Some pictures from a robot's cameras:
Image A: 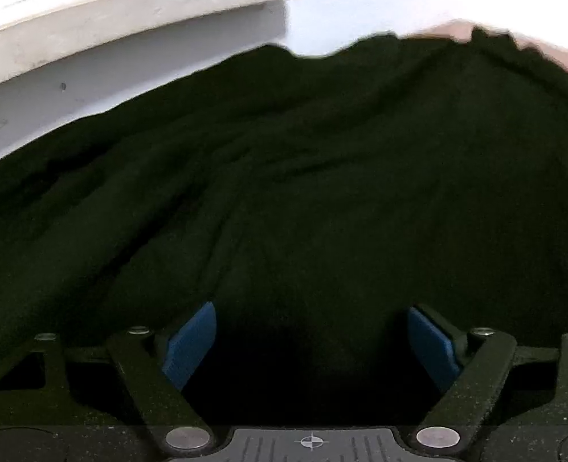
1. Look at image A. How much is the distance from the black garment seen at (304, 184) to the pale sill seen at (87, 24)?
5.6 inches
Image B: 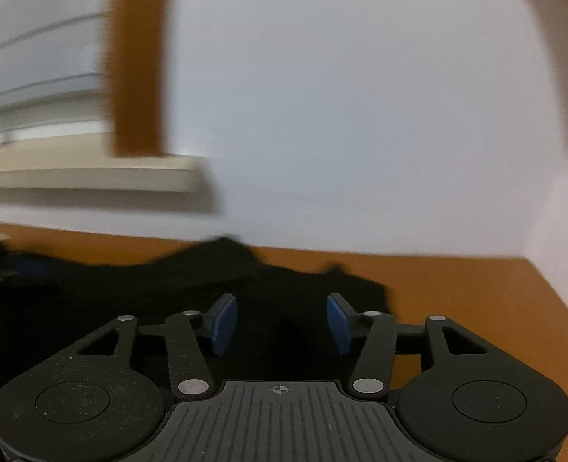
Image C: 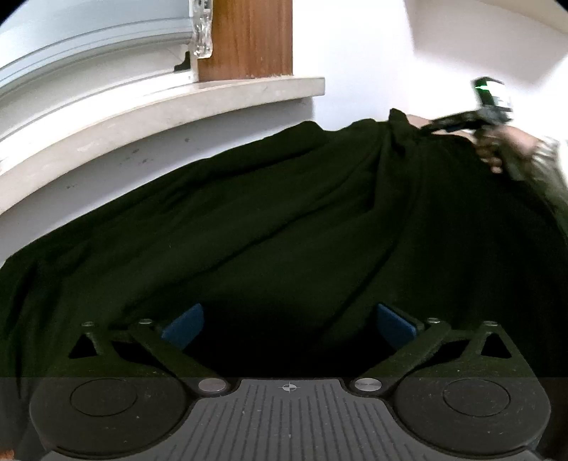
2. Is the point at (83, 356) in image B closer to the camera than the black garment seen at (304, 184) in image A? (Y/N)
Y
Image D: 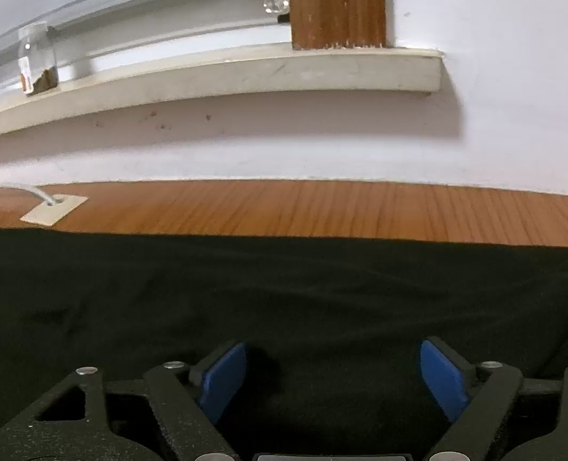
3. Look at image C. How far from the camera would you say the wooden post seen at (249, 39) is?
9.1 inches
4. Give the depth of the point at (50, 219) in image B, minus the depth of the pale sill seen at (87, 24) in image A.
8.1 inches
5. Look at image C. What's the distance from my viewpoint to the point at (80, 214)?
7.3 inches
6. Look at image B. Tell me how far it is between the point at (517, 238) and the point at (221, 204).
23.2 inches
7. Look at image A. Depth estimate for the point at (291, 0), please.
13.8 inches
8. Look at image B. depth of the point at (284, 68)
11.8 inches
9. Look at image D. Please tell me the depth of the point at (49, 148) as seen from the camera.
16.1 inches
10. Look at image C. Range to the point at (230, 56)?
10.0 inches
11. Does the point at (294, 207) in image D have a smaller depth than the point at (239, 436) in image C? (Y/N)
N
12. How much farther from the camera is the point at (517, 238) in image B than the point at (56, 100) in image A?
9.9 inches
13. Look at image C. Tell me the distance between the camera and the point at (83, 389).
1.8 inches
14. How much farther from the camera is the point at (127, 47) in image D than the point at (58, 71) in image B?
6.1 inches
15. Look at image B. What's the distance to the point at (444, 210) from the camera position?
16.7 inches
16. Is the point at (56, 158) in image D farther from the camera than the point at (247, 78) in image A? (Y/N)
Y
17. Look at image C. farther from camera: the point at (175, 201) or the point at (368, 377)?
The point at (175, 201)
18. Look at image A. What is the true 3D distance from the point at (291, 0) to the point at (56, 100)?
9.1 inches
